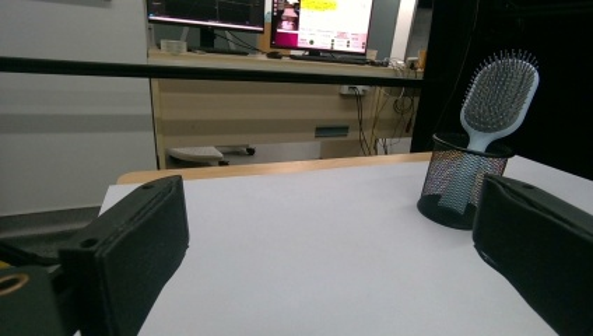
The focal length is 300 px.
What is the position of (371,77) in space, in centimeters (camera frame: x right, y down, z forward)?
(31.6, -38.6, 129.5)

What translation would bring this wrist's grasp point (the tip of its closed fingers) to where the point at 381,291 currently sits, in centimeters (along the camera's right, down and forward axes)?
(6.1, 9.7, 14.2)

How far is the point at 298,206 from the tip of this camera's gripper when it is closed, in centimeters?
27.4

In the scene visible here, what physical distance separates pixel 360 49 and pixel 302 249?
180.8 cm

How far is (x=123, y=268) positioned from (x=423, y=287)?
10.39 inches

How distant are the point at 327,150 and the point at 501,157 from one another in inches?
67.27

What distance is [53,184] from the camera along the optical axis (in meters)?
1.222

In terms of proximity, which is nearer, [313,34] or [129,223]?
[129,223]

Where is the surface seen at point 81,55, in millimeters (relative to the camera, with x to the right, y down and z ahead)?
(-787, -413, 1101)

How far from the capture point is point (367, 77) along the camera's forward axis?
1281mm

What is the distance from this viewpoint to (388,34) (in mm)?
3480

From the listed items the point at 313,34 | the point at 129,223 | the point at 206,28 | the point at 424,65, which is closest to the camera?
the point at 129,223

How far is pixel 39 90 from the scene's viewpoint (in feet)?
3.615

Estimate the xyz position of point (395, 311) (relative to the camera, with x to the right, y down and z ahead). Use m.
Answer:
(0.077, 0.112, 0.237)

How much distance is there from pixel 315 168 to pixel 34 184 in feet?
4.102

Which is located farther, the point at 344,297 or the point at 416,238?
the point at 416,238

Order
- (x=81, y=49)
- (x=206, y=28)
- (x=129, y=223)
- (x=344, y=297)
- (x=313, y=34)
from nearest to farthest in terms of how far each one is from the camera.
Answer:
(x=129, y=223) → (x=344, y=297) → (x=81, y=49) → (x=206, y=28) → (x=313, y=34)

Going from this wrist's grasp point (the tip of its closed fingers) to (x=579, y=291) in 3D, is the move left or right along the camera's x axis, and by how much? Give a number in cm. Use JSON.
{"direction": "right", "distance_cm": 4.9}

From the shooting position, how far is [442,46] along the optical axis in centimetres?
140.5

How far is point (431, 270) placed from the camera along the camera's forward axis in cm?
28.7

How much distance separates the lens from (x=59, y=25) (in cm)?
104.9

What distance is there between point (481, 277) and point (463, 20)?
138.6 cm

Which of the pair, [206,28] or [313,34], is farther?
[313,34]

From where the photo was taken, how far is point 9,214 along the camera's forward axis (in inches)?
47.27

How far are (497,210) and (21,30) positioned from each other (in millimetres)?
1437

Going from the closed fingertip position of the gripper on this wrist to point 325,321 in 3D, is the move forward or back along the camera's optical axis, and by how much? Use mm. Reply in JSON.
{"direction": "forward", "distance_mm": 109}

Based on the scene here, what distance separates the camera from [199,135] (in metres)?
1.438
